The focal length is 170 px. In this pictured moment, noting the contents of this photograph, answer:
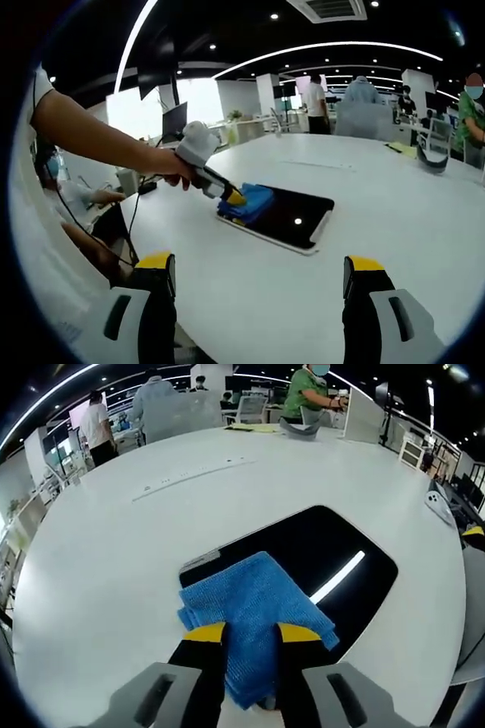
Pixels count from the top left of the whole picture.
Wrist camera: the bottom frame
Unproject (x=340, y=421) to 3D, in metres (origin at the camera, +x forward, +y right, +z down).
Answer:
(1.148, 0.926, -1.202)

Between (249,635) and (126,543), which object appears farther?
(126,543)

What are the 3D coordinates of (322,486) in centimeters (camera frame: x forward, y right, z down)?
(30.2, 15.6, -11.8)

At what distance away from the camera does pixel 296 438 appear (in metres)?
0.59

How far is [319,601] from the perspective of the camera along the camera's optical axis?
0.14 m

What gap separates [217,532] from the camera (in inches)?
8.45

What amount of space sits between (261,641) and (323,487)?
0.30 metres

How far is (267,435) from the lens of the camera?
24.09 inches

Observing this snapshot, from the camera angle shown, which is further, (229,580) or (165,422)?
(165,422)

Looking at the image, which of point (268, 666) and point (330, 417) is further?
point (330, 417)

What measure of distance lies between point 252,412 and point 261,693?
297.9cm

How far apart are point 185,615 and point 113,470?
638 mm

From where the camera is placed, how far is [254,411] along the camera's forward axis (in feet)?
6.92

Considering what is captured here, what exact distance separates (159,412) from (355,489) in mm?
993

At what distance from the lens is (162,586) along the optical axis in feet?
0.54

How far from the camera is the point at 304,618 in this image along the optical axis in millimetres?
119

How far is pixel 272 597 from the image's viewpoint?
0.13m
